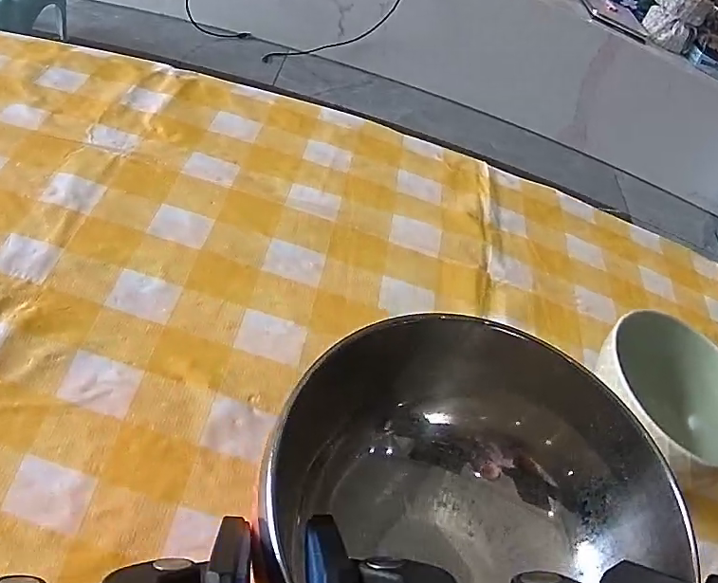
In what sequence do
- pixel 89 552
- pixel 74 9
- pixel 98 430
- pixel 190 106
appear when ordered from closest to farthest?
pixel 89 552 → pixel 98 430 → pixel 190 106 → pixel 74 9

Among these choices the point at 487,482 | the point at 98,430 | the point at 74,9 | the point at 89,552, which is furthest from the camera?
the point at 74,9

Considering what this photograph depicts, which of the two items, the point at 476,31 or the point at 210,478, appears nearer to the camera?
the point at 210,478

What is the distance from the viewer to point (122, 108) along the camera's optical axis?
405mm

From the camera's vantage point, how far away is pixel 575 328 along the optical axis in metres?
0.39

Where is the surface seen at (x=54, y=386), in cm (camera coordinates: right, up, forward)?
(-11.8, -3.6, 25.6)

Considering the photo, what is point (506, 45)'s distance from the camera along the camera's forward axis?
135.3cm

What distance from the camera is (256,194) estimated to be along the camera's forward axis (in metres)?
0.38

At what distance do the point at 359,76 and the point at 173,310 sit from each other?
3.911 ft

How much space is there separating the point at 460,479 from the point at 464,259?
0.22 meters

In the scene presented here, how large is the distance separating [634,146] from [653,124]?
0.226 feet

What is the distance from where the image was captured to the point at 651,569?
0.15 meters

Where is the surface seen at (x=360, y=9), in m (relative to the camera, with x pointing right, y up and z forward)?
(0.013, 0.562, 1.331)

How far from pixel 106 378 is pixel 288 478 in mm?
143

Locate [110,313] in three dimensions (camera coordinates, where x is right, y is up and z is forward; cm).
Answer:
(-10.6, -0.8, 29.1)

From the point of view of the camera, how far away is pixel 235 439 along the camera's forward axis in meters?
0.27

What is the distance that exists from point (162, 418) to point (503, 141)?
124.5 cm

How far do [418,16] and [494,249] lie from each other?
1.06 m

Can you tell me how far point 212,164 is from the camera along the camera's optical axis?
1.273 feet

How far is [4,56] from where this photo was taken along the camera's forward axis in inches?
16.32

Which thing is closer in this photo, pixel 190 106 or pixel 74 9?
pixel 190 106

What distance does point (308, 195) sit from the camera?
39.5cm

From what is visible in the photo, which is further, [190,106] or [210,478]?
[190,106]
